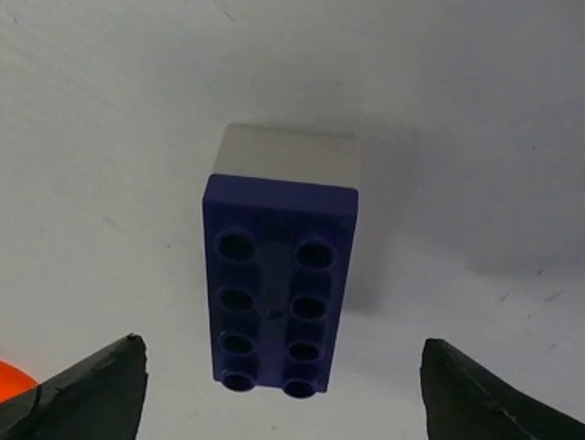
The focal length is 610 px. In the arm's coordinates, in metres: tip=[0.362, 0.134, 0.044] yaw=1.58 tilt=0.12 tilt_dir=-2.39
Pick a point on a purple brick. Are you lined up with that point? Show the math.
Purple brick: at (278, 279)
Going straight down, the gripper lands at: (280, 348)
Offset right in the picture ~ 0.000 m
Offset up in the picture ~ 0.024 m
Picture right, in the arm's axes = (cos(yaw), sin(yaw)) = (cos(1.58), sin(1.58)) = (-0.009, 1.000)
Picture up, in the arm's axes = (-sin(yaw), cos(yaw)) = (-1.000, -0.009)
Move = offset right * picture right + offset up * picture up = 0.000 * (-0.009, 1.000) + 0.024 * (-1.000, -0.009) = (-0.024, 0.000) m
Goal = tip + move = (0.362, 0.134) + (-0.024, 0.000) = (0.338, 0.134) m
Distance to move = sqrt((-0.024)**2 + 0.000**2) = 0.024 m
Lined up (within 0.02 m)? 0.024 >= 0.02, so no
